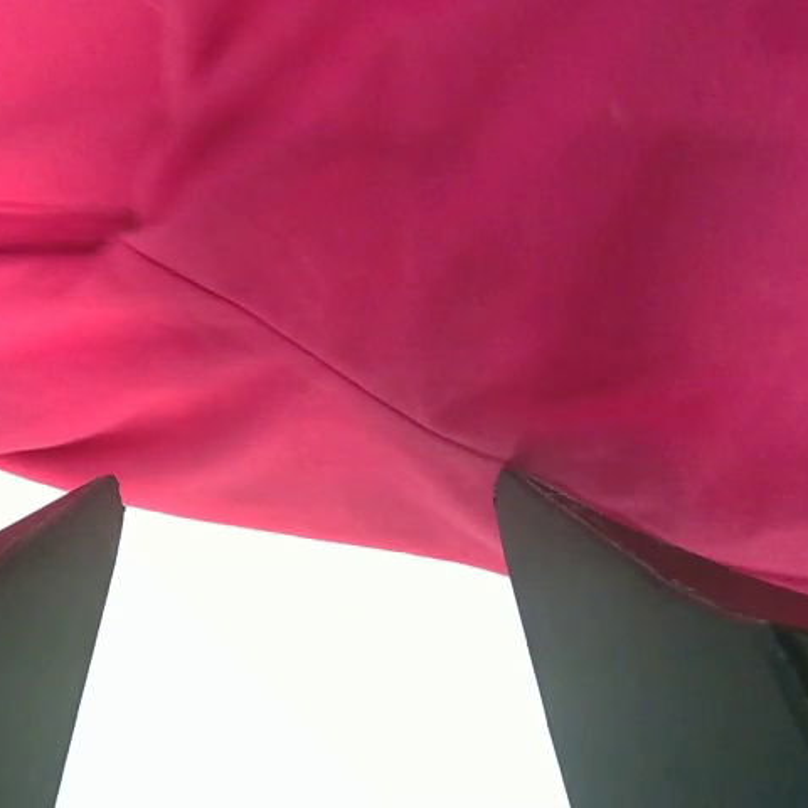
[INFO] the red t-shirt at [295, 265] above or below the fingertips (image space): above
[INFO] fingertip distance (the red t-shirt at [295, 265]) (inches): 2
